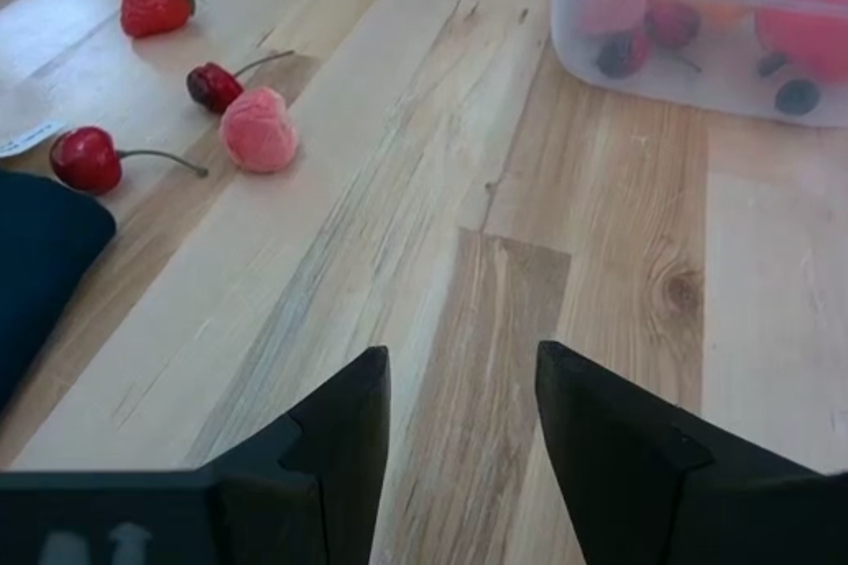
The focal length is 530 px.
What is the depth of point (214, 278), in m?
0.18
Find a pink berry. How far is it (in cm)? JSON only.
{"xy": [258, 130], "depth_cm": 19.6}
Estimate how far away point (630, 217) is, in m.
0.20
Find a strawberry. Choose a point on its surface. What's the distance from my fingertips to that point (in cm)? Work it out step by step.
Where the fingertips would meet: at (460, 367), depth ≈ 11.0 cm
Strawberry: at (156, 0), depth ≈ 25.8 cm
Forward = object depth - fingertip depth = 25.8 - 11.0 = 14.8 cm
Right of the fingertips ≈ -13.4 cm
Down from the fingertips ≈ -15.3 cm
Straight-line distance = √(forward² + right² + down²) = √(14.8² + (-13.4)² + (-15.3)²) = 25.2 cm
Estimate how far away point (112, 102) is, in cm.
23.8
